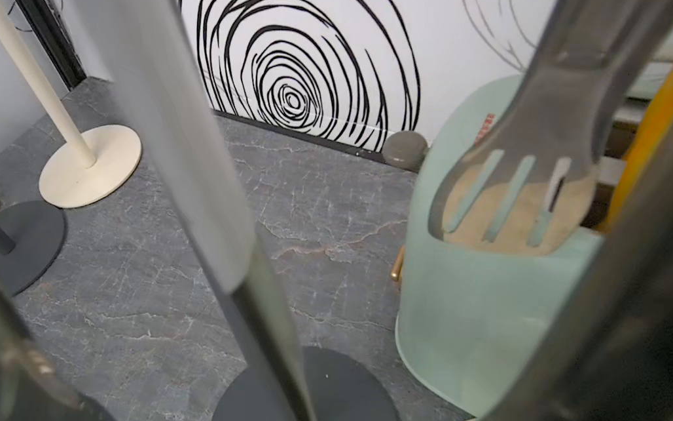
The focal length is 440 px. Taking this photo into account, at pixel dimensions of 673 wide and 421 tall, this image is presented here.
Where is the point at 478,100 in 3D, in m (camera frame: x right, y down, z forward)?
(0.072, -0.053, 0.265)

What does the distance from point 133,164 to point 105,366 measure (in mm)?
251

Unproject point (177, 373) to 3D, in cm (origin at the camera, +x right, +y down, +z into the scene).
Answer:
(-13.5, 12.8, 34.0)

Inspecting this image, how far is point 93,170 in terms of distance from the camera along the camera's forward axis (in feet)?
1.686

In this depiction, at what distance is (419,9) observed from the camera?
1.353 ft

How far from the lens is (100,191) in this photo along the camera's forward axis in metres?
0.489

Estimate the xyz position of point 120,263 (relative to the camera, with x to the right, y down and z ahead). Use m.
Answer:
(-0.224, 0.051, 0.420)

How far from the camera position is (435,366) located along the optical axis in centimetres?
28.2

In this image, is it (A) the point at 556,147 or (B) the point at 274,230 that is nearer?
(A) the point at 556,147

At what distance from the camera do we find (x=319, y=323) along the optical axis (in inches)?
14.31

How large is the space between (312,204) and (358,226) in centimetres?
5.4

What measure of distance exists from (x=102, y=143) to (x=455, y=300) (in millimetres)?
498

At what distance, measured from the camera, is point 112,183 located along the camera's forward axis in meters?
0.494

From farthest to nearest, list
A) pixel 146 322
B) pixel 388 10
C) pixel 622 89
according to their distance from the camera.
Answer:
pixel 388 10
pixel 146 322
pixel 622 89

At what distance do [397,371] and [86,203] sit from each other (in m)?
0.389

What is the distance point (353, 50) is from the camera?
1.522ft

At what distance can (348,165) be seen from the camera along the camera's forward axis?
18.90 inches

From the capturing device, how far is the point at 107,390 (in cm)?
33.2

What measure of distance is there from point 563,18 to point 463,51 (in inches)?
13.05

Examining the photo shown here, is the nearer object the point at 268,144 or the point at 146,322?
the point at 146,322

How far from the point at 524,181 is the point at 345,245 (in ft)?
0.906

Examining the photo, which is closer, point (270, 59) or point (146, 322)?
point (146, 322)

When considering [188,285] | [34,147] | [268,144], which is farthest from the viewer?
[34,147]
